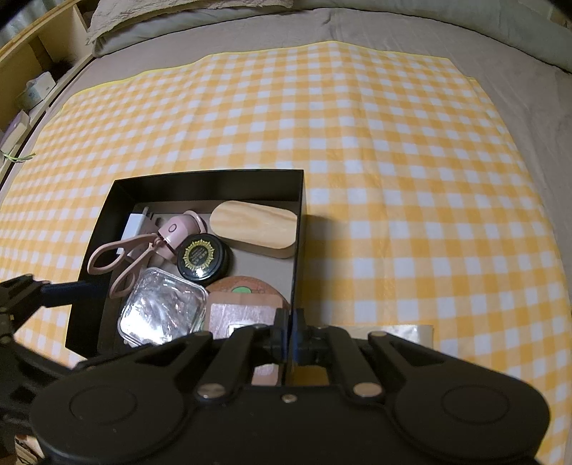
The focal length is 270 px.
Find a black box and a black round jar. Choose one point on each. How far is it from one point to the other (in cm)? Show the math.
Black box: pixel (100, 229), depth: about 21.1 cm
Black round jar: pixel (202, 257), depth: about 23.4 cm
Difference in the image plane: about 10.8 cm
Depth difference = 23.4 - 21.1 = 2.3 cm
Distance = sqrt(difference in the image plane^2 + depth difference^2) = sqrt(10.8^2 + 2.3^2) = 11.0 cm
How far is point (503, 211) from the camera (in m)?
0.244
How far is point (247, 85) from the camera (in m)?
0.376
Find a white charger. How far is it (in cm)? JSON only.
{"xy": [133, 224], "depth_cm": 23.8}
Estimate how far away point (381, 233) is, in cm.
24.8
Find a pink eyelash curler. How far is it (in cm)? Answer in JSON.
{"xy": [174, 232], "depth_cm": 24.6}
